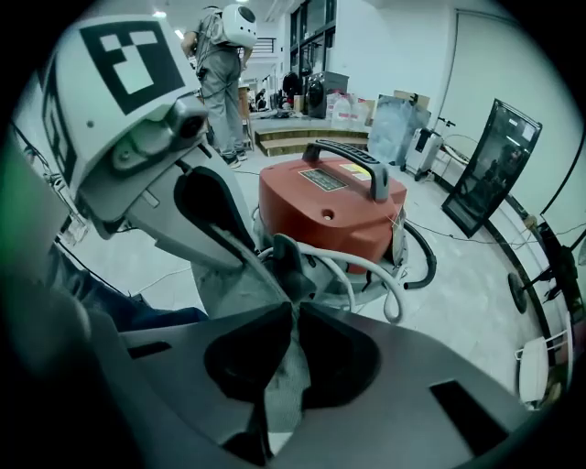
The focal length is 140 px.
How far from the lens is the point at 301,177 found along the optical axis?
17.0 centimetres

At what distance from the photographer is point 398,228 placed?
0.164m

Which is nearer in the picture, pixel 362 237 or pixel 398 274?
pixel 362 237

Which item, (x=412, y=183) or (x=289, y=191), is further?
(x=412, y=183)

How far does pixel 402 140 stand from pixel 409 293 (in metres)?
1.704

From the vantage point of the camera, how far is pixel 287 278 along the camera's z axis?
13.0cm

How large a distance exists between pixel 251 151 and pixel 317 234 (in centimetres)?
182.8

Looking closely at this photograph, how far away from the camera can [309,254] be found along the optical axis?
0.123 m

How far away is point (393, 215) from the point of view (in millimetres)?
145

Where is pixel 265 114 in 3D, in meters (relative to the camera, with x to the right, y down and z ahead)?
(-0.547, -2.139, 1.949)

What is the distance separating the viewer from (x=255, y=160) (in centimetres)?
130.9

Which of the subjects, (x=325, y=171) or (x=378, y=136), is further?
(x=378, y=136)

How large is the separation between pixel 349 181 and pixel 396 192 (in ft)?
0.267

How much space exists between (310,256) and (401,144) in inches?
77.88

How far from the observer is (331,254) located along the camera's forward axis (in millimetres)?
119

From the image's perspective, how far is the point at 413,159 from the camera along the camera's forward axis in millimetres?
1138

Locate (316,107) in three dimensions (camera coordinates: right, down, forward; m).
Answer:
(0.381, -2.405, 2.020)
